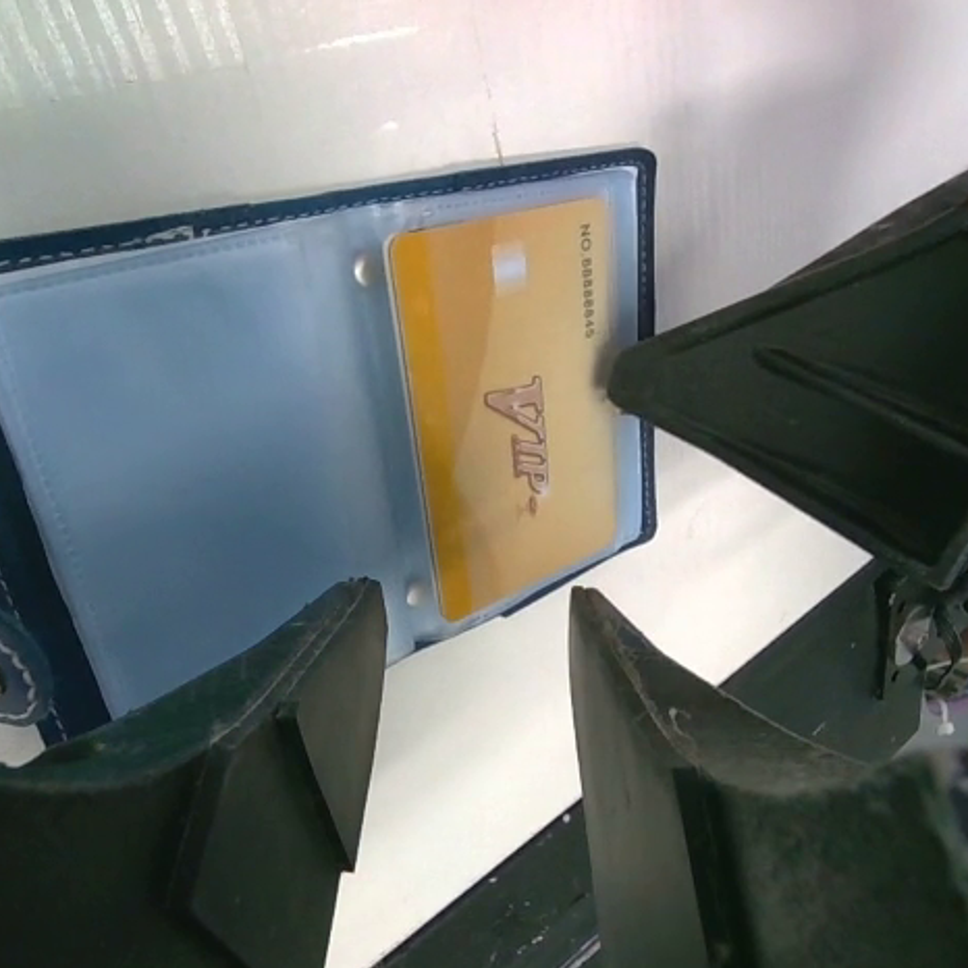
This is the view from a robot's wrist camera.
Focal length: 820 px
To reach the card holder seen at (163, 410) from the image centre, should the gripper move towards or away from the image's left edge?
(A) away from
(B) towards
(B)

Poking the card holder seen at (163, 410) so it moves away from the image's vertical centre line: right or left side?
(A) right
(B) left
(A)

